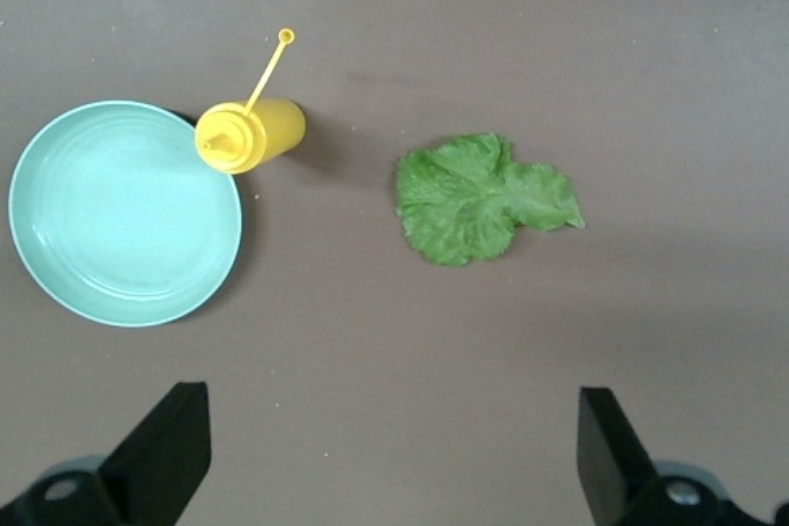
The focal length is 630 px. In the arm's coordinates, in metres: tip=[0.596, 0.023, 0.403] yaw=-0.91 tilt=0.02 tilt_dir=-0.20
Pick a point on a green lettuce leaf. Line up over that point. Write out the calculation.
Green lettuce leaf: pixel (463, 192)
Spot straight below the gripper: (418, 193)
Offset right in the picture: about 0.039 m
Offset up in the picture: about 0.000 m
Picture right, in the arm's axes = (cos(yaw), sin(yaw)) = (cos(-0.91), sin(-0.91)) = (0.614, -0.790)
Picture up, in the arm's axes = (-sin(yaw), cos(yaw)) = (0.790, 0.614)
Move = offset right * picture right + offset up * picture up = 0.039 * (0.614, -0.790) + 0.000 * (0.790, 0.614) = (0.024, -0.031) m
Target = tip + move = (0.596, 0.023) + (0.024, -0.031) = (0.620, -0.008) m
Distance to move = sqrt(0.024^2 + (-0.031)^2) = 0.039 m
Lined up before moving (within 0.02 m)? 0.039 >= 0.02, so no
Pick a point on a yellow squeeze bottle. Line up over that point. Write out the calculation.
Yellow squeeze bottle: pixel (238, 135)
Spot straight below the gripper: (418, 193)
Offset right in the picture: about -0.112 m
Offset up in the picture: about 0.059 m
Picture right, in the arm's axes = (cos(yaw), sin(yaw)) = (cos(-0.91), sin(-0.91)) = (0.614, -0.790)
Picture up, in the arm's axes = (-sin(yaw), cos(yaw)) = (0.790, 0.614)
Move = offset right * picture right + offset up * picture up = -0.112 * (0.614, -0.790) + 0.059 * (0.790, 0.614) = (-0.022, 0.125) m
Target = tip + move = (0.596, 0.023) + (-0.022, 0.125) = (0.574, 0.148) m
Distance to move = sqrt((-0.022)^2 + 0.125^2) = 0.127 m
Lined up before moving (within 0.02 m)? 0.127 >= 0.02, so no
